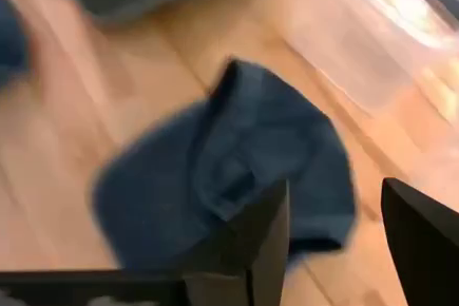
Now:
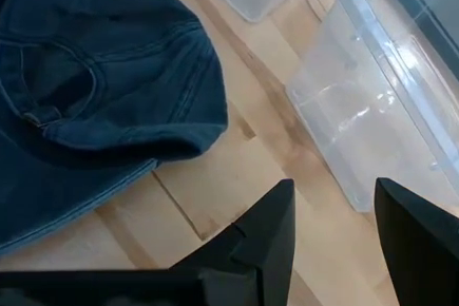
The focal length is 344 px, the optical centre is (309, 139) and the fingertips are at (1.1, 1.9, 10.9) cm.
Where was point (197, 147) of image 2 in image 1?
[337, 240]
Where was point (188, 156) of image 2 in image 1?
[330, 248]
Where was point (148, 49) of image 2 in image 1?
[295, 149]
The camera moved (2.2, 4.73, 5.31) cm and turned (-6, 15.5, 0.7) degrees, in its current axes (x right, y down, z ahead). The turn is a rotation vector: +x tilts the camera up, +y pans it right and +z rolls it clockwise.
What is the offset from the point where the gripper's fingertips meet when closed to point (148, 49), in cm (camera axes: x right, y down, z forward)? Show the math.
Same point in image 1: (295, 149)
Lens distortion: small
Without the rotation = (295, 149) rotated by (6, -15.5, -0.7) degrees = (198, 113)
Disparity in y = 113 - 49 = 64 px
Pixels from centre = 113 - 139 = -26 px
Depth = (focal length * move down - pixels from centre * move ahead) / disparity = (344 * 4.73 - (-26) * 5.31) / 64 = (1627.12 - (-138.06)) / 64 = 1765.18 / 64 = 27.6 cm
Right of the camera ≈ -13.1 cm
Down from the camera ≈ -7.4 cm
From the fingertips = (right, down, depth) - fingertips = (-13.1, -7.4, 27.6) - (1.1, 1.9, 10.9) = (-14.2, -9.3, 16.7) cm
Between the fingers? no
